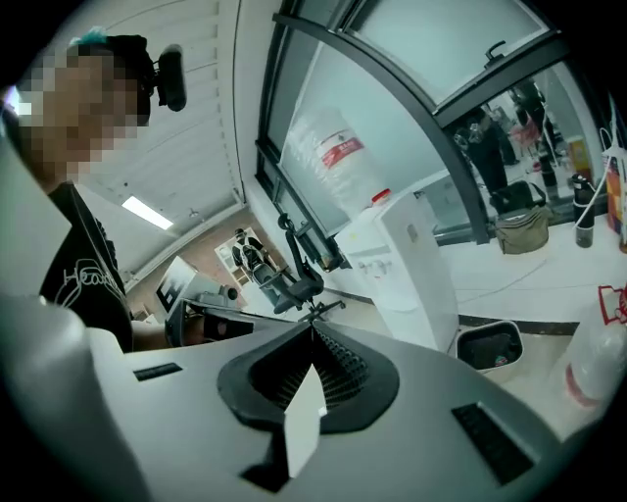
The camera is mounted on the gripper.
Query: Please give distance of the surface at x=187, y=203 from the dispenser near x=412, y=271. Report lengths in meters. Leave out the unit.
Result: 3.69
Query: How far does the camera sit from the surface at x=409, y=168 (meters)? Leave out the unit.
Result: 0.76
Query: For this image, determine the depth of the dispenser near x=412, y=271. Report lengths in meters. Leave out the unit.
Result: 0.46
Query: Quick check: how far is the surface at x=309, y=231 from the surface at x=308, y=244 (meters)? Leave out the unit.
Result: 0.37
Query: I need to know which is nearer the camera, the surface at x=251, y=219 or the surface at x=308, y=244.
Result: surface at x=308, y=244
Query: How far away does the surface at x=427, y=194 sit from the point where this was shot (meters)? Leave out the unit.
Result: 0.78
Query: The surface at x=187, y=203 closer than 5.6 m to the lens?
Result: Yes
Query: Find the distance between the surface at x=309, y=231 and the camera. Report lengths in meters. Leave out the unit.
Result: 2.64
